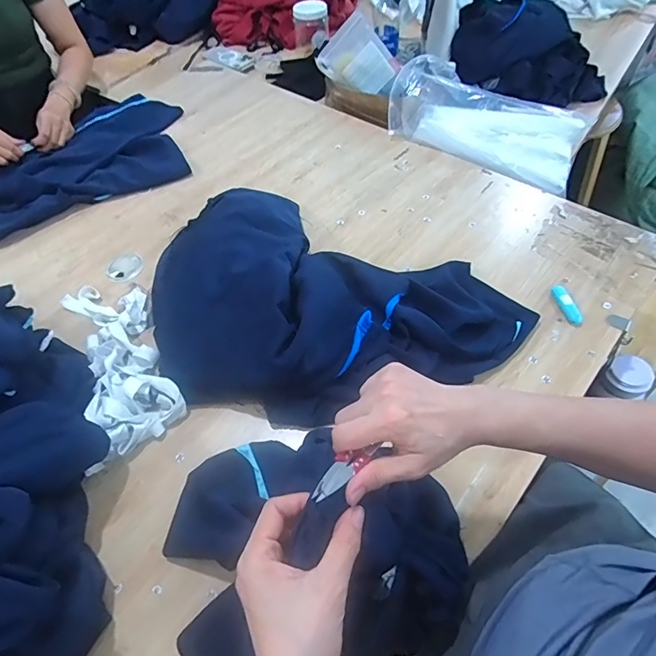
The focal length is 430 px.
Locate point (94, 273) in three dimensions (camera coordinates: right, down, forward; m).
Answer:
(-0.403, -0.094, 0.744)

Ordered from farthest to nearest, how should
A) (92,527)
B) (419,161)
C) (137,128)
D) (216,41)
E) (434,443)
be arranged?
(216,41) > (137,128) > (419,161) > (92,527) > (434,443)

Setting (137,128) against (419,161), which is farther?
(137,128)

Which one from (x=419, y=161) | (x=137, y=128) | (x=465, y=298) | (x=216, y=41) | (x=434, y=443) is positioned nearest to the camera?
(x=434, y=443)

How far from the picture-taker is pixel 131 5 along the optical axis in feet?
4.04

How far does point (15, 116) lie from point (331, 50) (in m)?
0.77

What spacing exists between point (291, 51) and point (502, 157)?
29.37 inches

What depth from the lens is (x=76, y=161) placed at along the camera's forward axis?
913mm

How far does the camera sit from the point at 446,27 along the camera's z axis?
0.98 meters

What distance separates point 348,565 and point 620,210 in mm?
1503

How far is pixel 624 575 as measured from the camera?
13.94 inches

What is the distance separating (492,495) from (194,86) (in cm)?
114.1

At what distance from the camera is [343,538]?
29.1cm

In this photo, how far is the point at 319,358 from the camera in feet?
1.79

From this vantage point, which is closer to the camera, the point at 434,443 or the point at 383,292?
the point at 434,443

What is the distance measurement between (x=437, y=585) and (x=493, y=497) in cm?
14.4

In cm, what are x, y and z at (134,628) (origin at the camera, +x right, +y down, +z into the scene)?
(-20.3, 31.5, 45.3)

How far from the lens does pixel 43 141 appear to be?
0.92m

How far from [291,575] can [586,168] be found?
1368mm

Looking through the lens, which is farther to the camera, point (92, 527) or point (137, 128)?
point (137, 128)

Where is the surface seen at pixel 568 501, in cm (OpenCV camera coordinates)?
(26.5, 19.1, 47.6)

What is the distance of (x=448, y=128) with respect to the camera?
0.84m

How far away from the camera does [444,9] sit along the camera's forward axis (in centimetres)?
94.0
